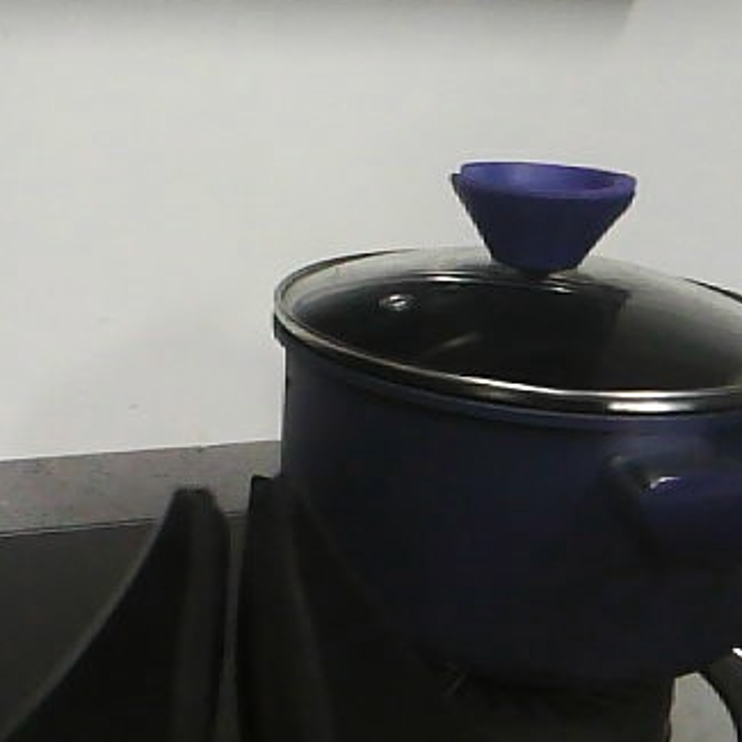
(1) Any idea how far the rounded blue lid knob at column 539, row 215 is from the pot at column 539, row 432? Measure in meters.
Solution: They're about 0.073 meters apart.
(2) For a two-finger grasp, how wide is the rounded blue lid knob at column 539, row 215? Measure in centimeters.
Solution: Approximately 4.3 centimeters.
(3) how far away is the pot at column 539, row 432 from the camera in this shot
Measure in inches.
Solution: 11.6 inches, roughly.
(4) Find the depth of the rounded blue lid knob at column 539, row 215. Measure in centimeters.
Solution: The rounded blue lid knob at column 539, row 215 sits about 33.7 centimeters away.
